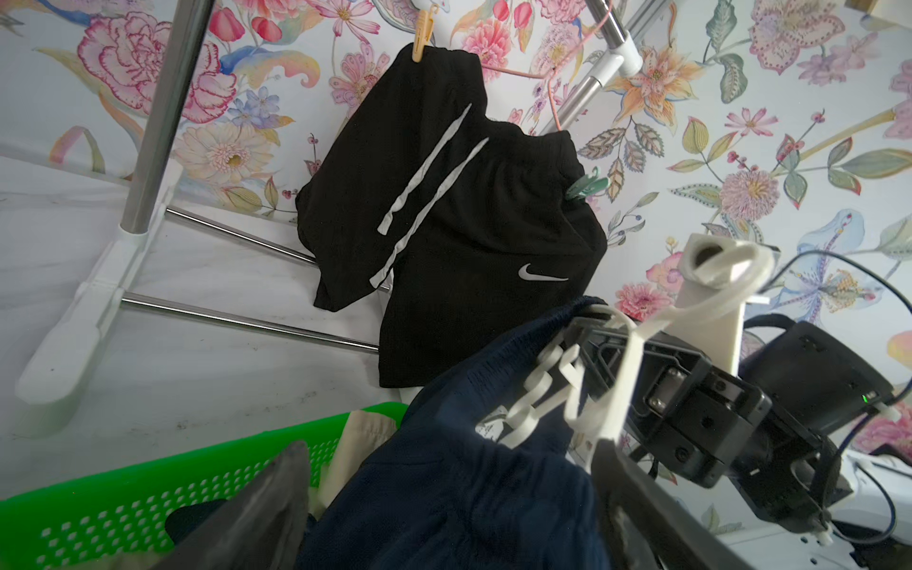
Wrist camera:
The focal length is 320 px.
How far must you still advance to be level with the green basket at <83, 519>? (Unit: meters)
Approx. 0.05 m.
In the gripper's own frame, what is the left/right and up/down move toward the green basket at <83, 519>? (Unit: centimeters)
Left by 22 cm, down by 12 cm.
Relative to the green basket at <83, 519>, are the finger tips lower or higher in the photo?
Higher.
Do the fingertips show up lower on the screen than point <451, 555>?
No.
